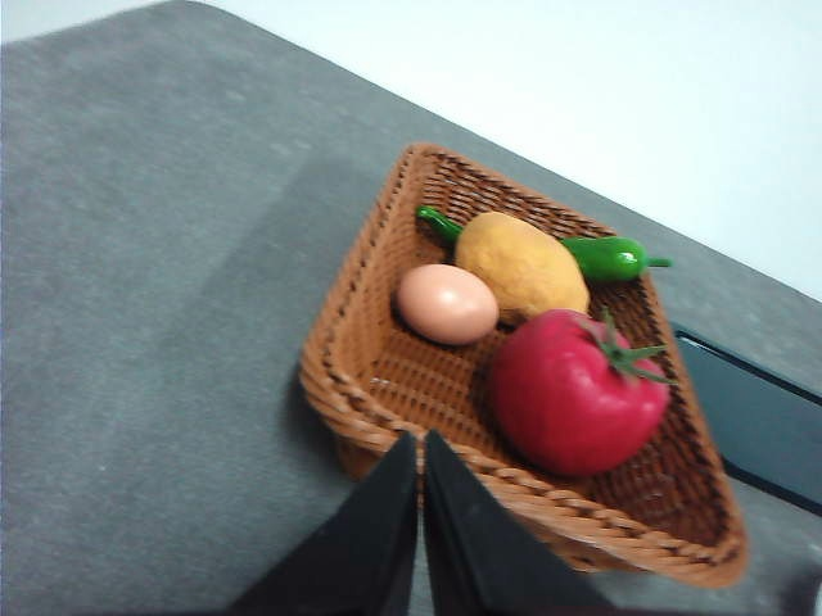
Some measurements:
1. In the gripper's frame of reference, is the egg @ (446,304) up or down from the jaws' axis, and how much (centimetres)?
Down 3.6 cm
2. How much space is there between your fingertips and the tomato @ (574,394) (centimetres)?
14.5 cm
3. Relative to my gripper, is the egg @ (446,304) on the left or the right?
Right
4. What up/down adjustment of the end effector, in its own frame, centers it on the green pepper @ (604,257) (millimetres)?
Down 36 mm
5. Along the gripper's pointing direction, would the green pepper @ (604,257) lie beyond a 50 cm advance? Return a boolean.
False
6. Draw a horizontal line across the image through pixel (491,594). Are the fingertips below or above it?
Above
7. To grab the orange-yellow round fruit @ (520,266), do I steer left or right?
Right
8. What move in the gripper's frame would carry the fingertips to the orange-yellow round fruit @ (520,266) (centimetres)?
Right 5.8 cm; down 2.6 cm; forward 22.6 cm
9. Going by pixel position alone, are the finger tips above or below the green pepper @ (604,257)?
Below
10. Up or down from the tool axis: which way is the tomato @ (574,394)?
Down
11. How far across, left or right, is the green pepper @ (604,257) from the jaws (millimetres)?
Right 124 mm
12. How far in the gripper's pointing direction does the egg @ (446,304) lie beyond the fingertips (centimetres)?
18.6 cm
